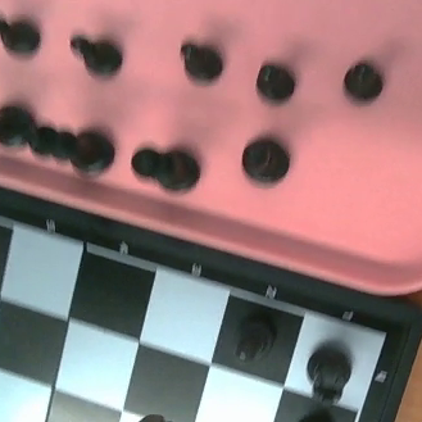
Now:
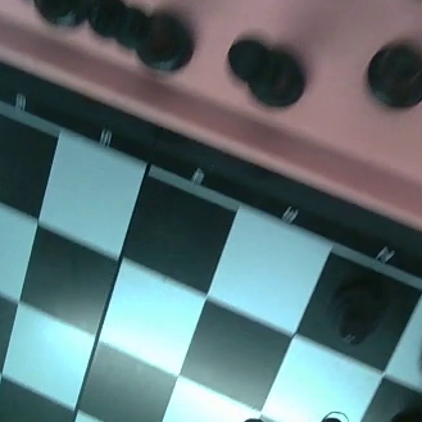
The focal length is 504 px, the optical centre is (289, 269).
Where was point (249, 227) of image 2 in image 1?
[167, 283]
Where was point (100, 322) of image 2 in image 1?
[55, 374]
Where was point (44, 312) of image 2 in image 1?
[8, 371]
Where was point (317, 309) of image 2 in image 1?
[226, 341]
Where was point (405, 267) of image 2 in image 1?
[288, 300]
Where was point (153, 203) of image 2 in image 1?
[91, 272]
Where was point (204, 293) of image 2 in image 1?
[137, 338]
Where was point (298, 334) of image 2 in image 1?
[213, 362]
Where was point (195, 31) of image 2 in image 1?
[114, 142]
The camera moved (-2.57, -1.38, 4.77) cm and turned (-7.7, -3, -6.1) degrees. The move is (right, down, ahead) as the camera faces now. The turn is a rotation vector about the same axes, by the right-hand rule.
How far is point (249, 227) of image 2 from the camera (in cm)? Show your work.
Same point in image 1: (167, 283)
Lens distortion: small
Without the rotation = (167, 283) rotated by (7.7, 3, 6.1) degrees = (197, 204)
Disparity in x = 197 - 249 = -52 px
Pixels from centre = 197 - 289 = -92 px
Depth = (focal length * move right - pixels from centre * move ahead) / disparity = (504 * (-2.57) - (-92) * 4.77) / (-52) = (-1295.28 - (-438.84)) / (-52) = -856.44 / (-52) = 16.5 cm
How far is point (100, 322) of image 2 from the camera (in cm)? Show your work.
Same point in image 1: (55, 374)
Lens distortion: small
Without the rotation = (55, 374) rotated by (7.7, 3, 6.1) degrees = (84, 280)
Disparity in y = 280 - 322 = -42 px
Pixels from centre = 280 - 269 = 11 px
Depth = (focal length * move down - pixels from centre * move ahead) / disparity = (504 * (-1.38) - 11 * 4.77) / (-42) = (-695.52 - 52.47) / (-42) = -747.99 / (-42) = 17.8 cm
